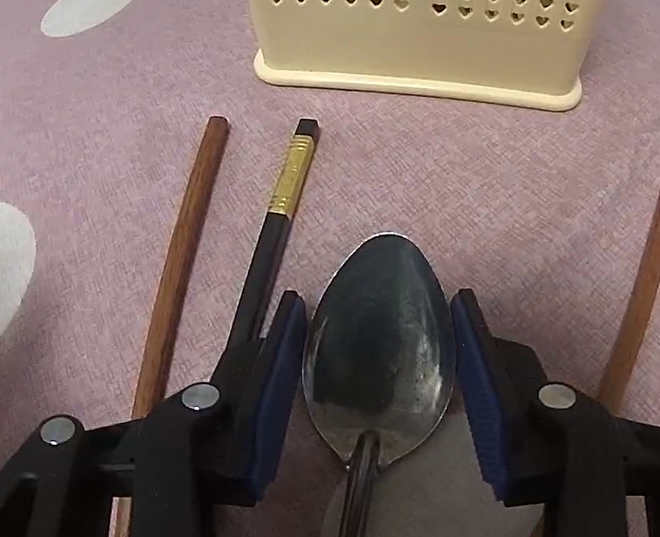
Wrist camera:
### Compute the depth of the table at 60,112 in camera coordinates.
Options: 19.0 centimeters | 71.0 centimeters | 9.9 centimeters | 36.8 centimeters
19.0 centimeters

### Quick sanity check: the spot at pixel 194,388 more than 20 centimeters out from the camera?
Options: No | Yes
No

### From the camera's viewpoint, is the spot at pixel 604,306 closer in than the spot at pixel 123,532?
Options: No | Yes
No

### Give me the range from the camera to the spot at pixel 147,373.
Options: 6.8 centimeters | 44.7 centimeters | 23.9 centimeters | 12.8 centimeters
12.8 centimeters

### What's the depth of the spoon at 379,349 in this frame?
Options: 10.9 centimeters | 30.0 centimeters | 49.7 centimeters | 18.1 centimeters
10.9 centimeters

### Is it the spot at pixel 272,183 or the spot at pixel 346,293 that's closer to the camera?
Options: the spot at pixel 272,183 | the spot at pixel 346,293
the spot at pixel 346,293

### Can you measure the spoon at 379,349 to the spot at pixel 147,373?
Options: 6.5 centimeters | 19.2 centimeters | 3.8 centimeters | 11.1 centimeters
6.5 centimeters

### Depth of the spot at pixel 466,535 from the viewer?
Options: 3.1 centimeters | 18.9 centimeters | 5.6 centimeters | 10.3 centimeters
10.3 centimeters

